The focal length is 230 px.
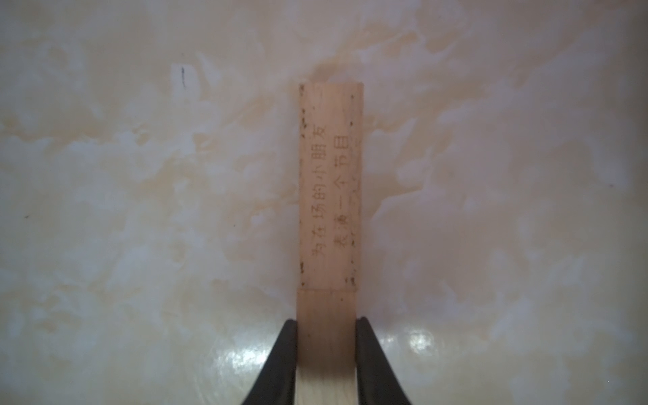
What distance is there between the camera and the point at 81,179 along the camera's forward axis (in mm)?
106

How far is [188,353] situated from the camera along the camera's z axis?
111 mm

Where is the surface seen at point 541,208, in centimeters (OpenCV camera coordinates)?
(9.6, 0.2, 9.8)

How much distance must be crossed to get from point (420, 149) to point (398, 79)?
0.029m

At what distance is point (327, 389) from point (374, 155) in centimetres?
9.1

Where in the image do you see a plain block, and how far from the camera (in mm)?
(326, 303), 88 mm

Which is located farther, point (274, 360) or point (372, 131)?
point (372, 131)

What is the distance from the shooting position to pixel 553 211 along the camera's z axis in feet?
0.323

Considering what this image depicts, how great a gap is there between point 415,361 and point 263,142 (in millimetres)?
118

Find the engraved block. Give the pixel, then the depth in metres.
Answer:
(329, 182), 0.086 metres

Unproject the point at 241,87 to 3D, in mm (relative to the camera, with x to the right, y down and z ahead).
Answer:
(-35, -47, 100)

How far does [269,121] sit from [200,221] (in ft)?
0.175

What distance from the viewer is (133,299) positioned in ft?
0.360

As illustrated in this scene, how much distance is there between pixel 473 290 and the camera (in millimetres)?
102

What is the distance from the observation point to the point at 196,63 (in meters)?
0.100

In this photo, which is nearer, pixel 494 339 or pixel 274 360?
pixel 274 360

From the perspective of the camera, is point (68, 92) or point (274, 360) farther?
point (68, 92)

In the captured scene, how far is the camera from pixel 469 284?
102 mm

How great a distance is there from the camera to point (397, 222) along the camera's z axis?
102 millimetres
